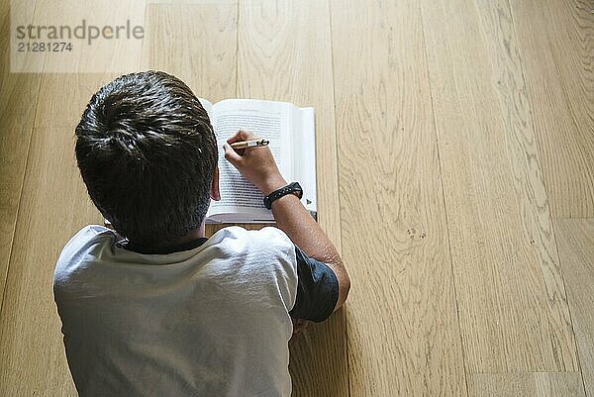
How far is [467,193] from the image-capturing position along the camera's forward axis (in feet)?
3.97

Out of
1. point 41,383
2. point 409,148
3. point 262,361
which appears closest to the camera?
point 262,361

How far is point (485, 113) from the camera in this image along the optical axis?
4.22 ft

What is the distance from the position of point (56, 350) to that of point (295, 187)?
0.47 meters

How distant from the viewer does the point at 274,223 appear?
1.16 metres

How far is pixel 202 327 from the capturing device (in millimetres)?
755

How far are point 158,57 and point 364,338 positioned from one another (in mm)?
677

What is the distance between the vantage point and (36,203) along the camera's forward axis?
1193 mm

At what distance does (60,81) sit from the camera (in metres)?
1.31

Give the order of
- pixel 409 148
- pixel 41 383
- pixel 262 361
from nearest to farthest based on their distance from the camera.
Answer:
pixel 262 361 < pixel 41 383 < pixel 409 148

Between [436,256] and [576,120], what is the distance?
0.41 metres

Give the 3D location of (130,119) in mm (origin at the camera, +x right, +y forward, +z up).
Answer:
(-179, 720, 85)

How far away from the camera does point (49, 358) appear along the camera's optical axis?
3.51 feet

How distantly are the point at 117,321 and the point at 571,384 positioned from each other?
0.73 meters

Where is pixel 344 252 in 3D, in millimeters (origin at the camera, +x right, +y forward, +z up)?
(81, 1156, -94)

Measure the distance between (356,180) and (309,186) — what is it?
0.09 metres

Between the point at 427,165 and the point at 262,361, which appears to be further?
the point at 427,165

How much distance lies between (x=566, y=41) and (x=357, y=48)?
0.42 metres

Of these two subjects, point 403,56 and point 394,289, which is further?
point 403,56

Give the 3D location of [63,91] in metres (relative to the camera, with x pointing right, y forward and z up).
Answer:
(-0.45, 1.29, 0.21)

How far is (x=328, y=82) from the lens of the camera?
4.27ft

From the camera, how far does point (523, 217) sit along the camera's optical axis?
119cm
